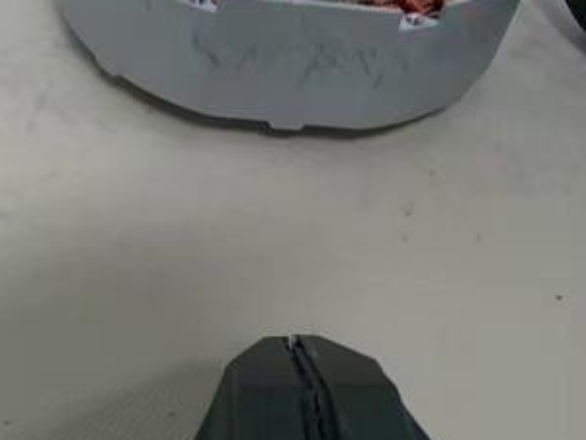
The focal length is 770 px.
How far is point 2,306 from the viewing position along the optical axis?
108 mm

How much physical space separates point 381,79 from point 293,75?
1.5 cm

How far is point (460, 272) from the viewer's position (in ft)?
0.414

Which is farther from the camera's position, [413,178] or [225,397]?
[413,178]

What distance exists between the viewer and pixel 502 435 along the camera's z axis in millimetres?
107

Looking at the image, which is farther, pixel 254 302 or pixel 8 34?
pixel 8 34

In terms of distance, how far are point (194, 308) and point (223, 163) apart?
0.032m

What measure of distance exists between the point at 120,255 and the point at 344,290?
35 mm

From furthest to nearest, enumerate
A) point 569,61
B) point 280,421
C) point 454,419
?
point 569,61, point 454,419, point 280,421

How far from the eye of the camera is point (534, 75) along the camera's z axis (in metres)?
0.168

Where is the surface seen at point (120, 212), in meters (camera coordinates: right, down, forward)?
(-0.028, -0.001, 0.124)

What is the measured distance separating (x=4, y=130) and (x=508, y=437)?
0.313 feet

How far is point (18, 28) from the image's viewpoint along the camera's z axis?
0.499 feet

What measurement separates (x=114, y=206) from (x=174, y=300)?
0.070 ft

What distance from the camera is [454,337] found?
0.117 m

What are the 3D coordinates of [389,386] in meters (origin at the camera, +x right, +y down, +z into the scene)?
(0.010, 0.017, 0.080)

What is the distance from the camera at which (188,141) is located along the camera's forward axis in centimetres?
13.7

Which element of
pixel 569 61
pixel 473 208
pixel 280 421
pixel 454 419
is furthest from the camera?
pixel 569 61

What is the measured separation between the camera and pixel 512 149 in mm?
150

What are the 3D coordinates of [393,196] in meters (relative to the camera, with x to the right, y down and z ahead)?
(0.017, -0.004, 0.136)

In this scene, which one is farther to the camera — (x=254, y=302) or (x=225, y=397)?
(x=254, y=302)

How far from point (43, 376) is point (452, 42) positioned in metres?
0.085

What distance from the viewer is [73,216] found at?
0.398ft
